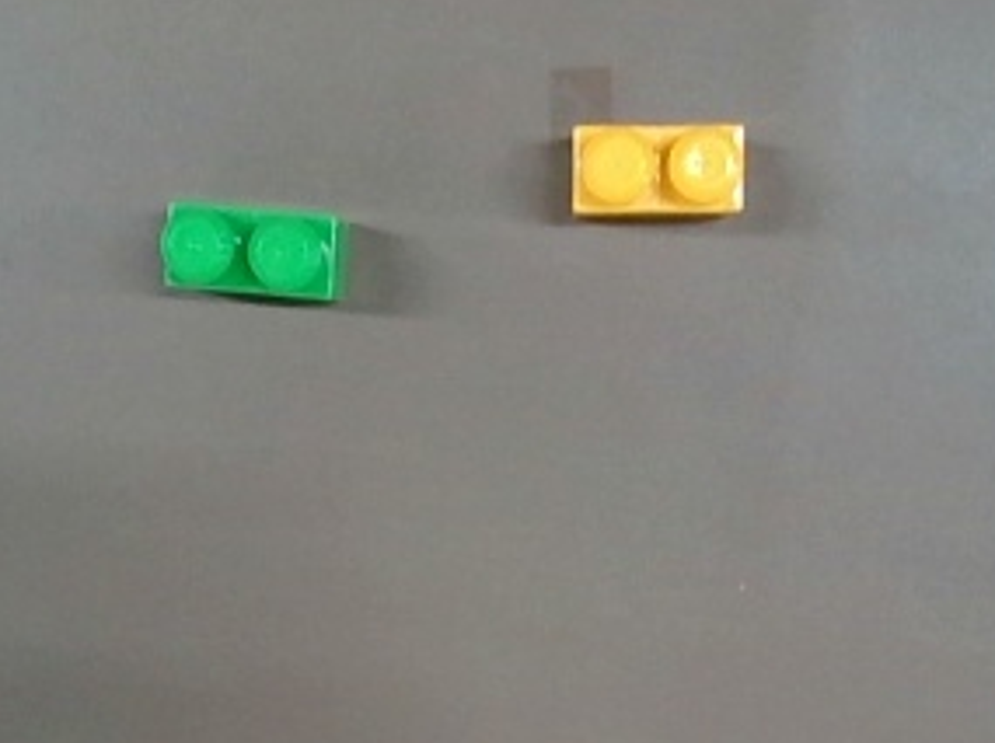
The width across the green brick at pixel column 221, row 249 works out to 1.3 inches.
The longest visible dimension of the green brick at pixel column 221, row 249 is 2.6 inches.
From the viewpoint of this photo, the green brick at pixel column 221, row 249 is 19.1 inches away.
